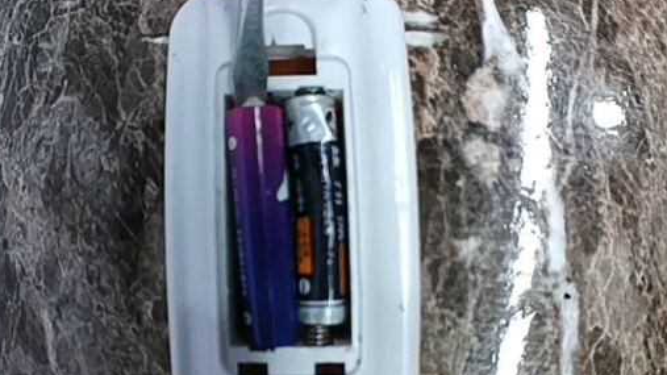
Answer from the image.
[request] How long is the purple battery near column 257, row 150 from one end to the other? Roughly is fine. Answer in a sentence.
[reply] The true length of the purple battery near column 257, row 150, not its pixel size, is 0.04 metres.
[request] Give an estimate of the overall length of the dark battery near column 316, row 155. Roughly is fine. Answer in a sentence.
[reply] Taking its longest dimension, the dark battery near column 316, row 155 measures about 0.04 metres.
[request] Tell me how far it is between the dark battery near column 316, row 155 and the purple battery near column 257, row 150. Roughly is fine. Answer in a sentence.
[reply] The purple battery near column 257, row 150 lies at a distance from the dark battery near column 316, row 155 of about 0.01 metres.
